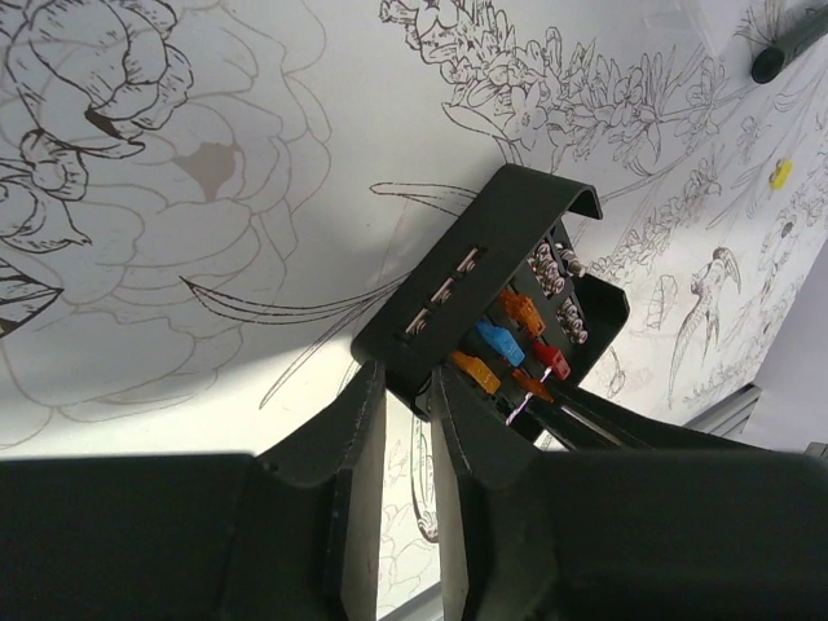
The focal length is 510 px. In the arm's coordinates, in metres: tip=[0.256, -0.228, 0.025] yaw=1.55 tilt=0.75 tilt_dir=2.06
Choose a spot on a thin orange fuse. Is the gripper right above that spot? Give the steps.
Thin orange fuse: pixel (522, 309)
Going straight down, the gripper lands at: (393, 373)
Gap right in the picture ~ 0.046 m
Gap up in the picture ~ 0.008 m
Picture right, in the arm's axes = (cos(yaw), sin(yaw)) = (cos(1.55), sin(1.55)) = (0.021, 1.000)
Picture up, in the arm's axes = (-sin(yaw), cos(yaw)) = (-1.000, 0.021)
Move = gap right * picture right + gap up * picture up = 0.046 * (0.021, 1.000) + 0.008 * (-1.000, 0.021) = (-0.007, 0.046) m
Target = tip + move = (0.256, -0.228) + (-0.007, 0.046) = (0.249, -0.182) m
Distance to move = sqrt((-0.007)**2 + 0.046**2) = 0.047 m
Lined up (within 0.02 m)? 0.047 >= 0.02, so no
